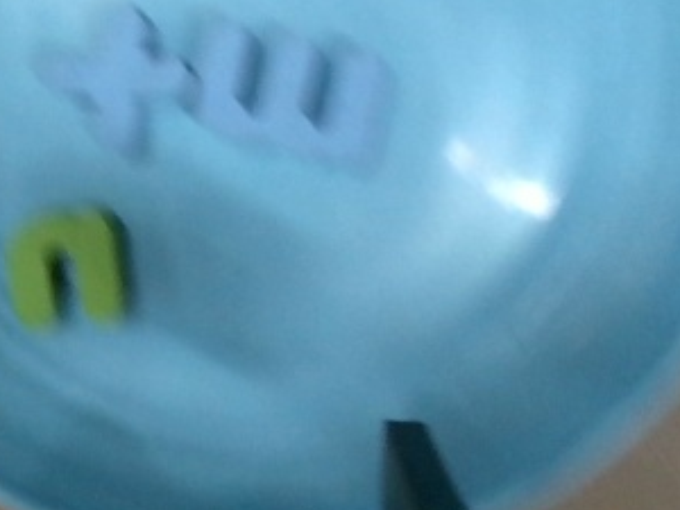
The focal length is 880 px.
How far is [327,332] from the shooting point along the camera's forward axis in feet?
0.645

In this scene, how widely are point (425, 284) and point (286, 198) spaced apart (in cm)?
3.5

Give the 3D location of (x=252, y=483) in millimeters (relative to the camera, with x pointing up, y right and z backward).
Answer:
(-49, -19, -194)

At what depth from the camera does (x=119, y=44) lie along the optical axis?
0.564ft

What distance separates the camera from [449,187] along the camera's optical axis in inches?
7.55

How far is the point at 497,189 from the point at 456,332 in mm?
32

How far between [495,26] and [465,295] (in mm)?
58

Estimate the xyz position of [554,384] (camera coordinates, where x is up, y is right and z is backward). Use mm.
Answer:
(-26, 44, -192)

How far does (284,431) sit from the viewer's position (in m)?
0.197

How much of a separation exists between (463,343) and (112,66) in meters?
0.095

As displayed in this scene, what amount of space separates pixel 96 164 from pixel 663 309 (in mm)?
119

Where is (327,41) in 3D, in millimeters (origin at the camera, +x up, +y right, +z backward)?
(45, -3, -182)

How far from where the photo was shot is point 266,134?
0.182 metres

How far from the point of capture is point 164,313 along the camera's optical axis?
0.630 feet

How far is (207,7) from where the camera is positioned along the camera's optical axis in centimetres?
17.7

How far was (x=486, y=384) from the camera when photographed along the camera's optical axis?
196mm

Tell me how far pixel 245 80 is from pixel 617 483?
12.7cm

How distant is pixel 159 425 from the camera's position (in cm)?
19.3
